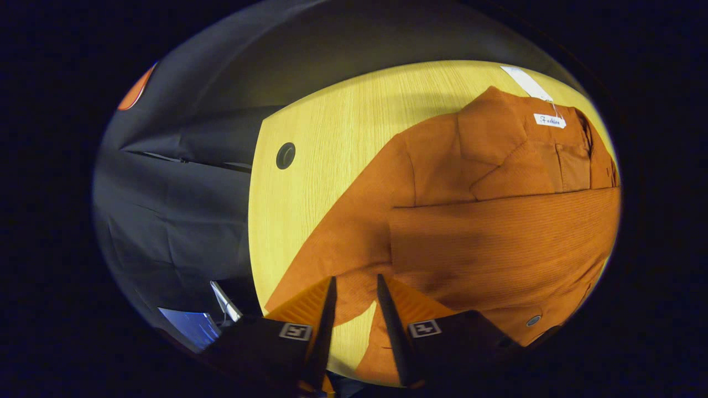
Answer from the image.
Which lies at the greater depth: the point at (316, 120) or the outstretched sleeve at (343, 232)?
point at (316, 120)

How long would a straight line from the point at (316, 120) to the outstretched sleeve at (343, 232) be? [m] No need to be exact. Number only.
0.21

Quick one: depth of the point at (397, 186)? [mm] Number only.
180

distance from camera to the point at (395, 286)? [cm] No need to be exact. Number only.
12

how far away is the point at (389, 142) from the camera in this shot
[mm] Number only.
198

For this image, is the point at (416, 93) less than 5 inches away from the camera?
no

